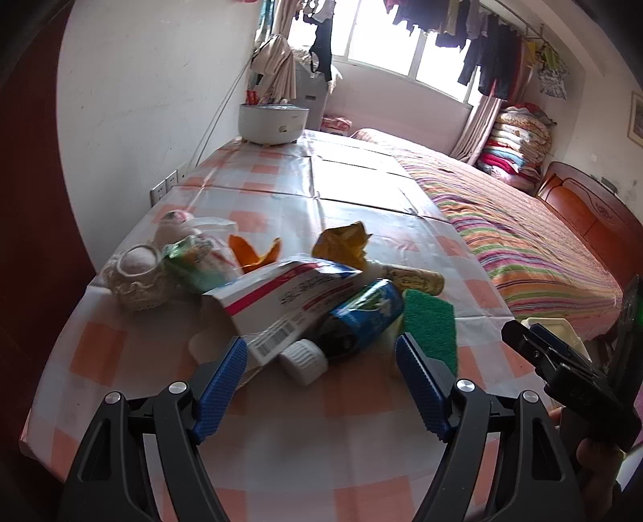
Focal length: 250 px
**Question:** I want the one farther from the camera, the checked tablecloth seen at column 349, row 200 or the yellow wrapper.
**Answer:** The checked tablecloth.

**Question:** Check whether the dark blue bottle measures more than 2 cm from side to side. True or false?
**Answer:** True.

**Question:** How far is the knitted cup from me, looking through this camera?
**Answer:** About 16.5 cm.

